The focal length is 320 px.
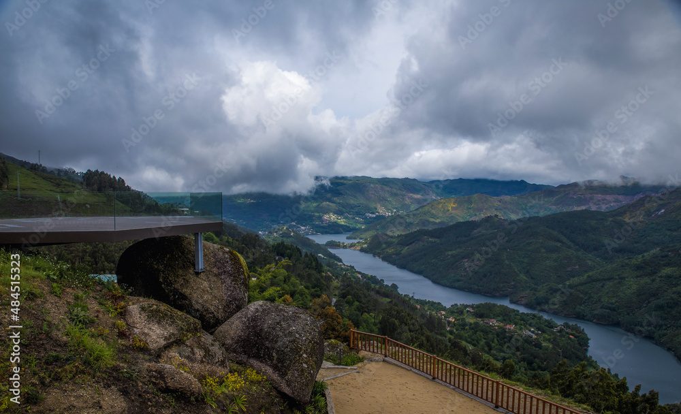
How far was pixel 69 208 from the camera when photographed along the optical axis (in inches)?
368

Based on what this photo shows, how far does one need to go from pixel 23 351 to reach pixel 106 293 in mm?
2542

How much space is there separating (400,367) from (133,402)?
38.0 feet

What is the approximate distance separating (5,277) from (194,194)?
5323 millimetres

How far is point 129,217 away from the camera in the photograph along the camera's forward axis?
954 centimetres

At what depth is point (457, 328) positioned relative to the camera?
7494 cm

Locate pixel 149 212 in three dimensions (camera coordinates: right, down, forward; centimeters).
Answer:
(-630, 19, 1049)

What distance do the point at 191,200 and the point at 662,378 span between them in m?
92.0

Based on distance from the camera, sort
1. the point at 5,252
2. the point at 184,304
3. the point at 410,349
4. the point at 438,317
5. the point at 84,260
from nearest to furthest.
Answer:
1. the point at 5,252
2. the point at 184,304
3. the point at 410,349
4. the point at 84,260
5. the point at 438,317

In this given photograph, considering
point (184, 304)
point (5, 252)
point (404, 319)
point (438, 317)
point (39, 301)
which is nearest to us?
point (39, 301)

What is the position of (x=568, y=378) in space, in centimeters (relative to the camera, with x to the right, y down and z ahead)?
(1301, 979, 1812)

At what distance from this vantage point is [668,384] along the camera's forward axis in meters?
59.6

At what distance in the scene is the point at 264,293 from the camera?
25844 millimetres

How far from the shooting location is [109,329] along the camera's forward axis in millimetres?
6457

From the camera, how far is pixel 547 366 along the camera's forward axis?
2267 inches

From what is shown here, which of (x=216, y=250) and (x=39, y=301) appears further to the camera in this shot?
(x=216, y=250)

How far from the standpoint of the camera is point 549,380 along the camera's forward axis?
20.3 metres

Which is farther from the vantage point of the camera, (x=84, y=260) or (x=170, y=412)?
(x=84, y=260)

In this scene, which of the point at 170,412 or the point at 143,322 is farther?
the point at 143,322

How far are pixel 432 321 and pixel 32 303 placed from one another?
66.4 meters

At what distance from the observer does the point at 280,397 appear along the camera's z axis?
316 inches

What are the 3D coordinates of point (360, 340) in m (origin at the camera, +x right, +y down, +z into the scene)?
(1.04, 6.93, 16.48)

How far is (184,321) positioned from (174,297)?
2.12 m
